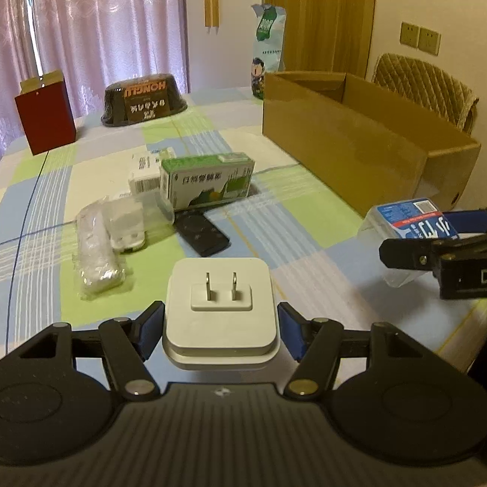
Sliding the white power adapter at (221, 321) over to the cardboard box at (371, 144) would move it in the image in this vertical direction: up.
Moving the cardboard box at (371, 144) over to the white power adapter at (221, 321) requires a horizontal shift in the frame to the left.
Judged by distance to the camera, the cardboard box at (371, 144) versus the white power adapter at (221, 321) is farther.
